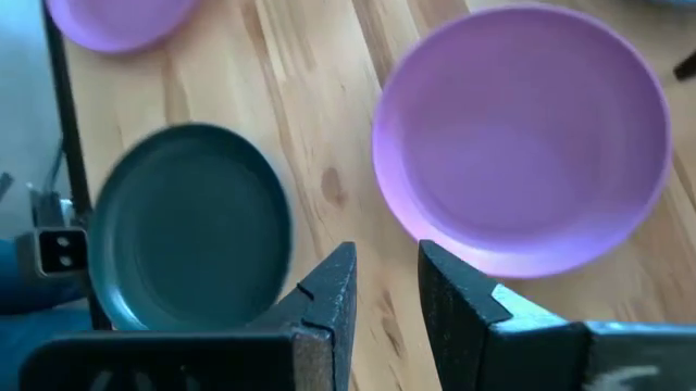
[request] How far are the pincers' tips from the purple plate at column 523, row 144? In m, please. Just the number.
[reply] 0.208
